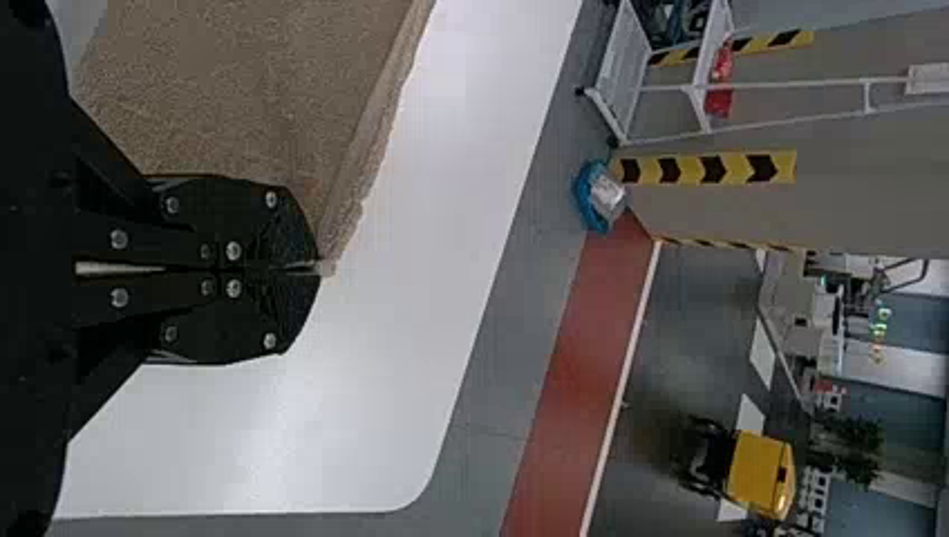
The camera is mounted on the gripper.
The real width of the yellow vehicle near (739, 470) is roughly 52.6 centimeters.
